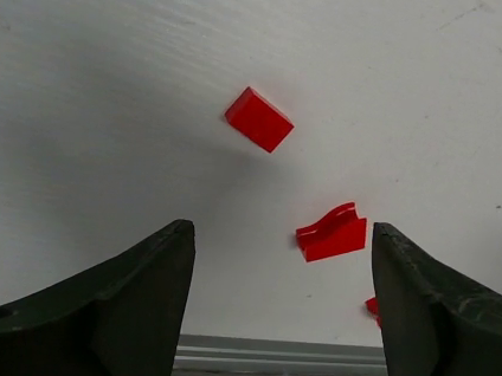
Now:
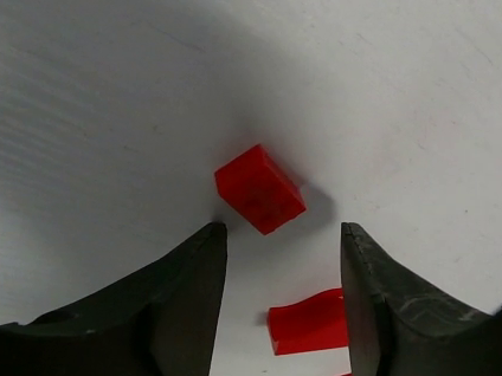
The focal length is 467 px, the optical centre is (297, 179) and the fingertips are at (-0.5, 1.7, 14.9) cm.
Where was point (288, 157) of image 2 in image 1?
[270, 92]
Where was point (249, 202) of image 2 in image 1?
[252, 129]
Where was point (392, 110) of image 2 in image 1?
[336, 42]
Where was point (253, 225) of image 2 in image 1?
[259, 145]
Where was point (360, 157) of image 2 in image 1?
[325, 84]
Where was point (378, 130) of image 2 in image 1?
[331, 60]
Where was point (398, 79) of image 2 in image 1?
[333, 18]
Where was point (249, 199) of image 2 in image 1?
[251, 127]
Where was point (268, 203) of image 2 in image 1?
[266, 128]
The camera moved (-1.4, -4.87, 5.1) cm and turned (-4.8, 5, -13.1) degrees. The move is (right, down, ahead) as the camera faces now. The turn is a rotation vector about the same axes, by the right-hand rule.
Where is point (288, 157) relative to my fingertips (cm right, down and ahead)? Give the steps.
Match in image 1: (270, 92)
Lens distortion: small
Without the rotation = (270, 92) rotated by (4.8, -5, 13.1) degrees = (254, 42)
Shift in y = 42 - 157 = -115 px
Pixels from centre = 42 - 179 = -137 px
Depth = (focal length * move down - pixels from centre * move ahead) / shift = (467 * (-4.87) - (-137) * 5.1) / (-115) = (-2274.29 - (-698.7)) / (-115) = -1575.59 / (-115) = 13.7 cm
Right of the camera = (x - centre x) * depth / focal length = (288 - 297) * 13.7 / 467 = -0.3 cm
Down from the camera = (y - centre y) * depth / focal length = (157 - 179) * 13.7 / 467 = -0.6 cm
From the fingertips = (right, down, depth) - fingertips = (-0.3, -0.6, 13.7) - (-0.5, 1.7, 14.9) = (0.2, -2.3, -1.2) cm
Between the fingers? no
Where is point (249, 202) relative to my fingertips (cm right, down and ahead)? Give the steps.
Match in image 1: (252, 129)
Lens distortion: small
Without the rotation = (252, 129) rotated by (4.8, -5, 13.1) degrees = (227, 75)
Shift in y = 75 - 202 = -127 px
Pixels from centre = 75 - 179 = -104 px
Depth = (focal length * move down - pixels from centre * move ahead) / shift = (467 * (-4.87) - (-104) * 5.1) / (-127) = (-2274.29 - (-530.4)) / (-127) = -1743.89 / (-127) = 13.7 cm
Right of the camera = (x - centre x) * depth / focal length = (249 - 297) * 13.7 / 467 = -1.4 cm
Down from the camera = (y - centre y) * depth / focal length = (202 - 179) * 13.7 / 467 = 0.7 cm
From the fingertips = (right, down, depth) - fingertips = (-1.4, 0.7, 13.7) - (-0.5, 1.7, 14.9) = (-0.9, -1.0, -1.2) cm
Between the fingers? maybe
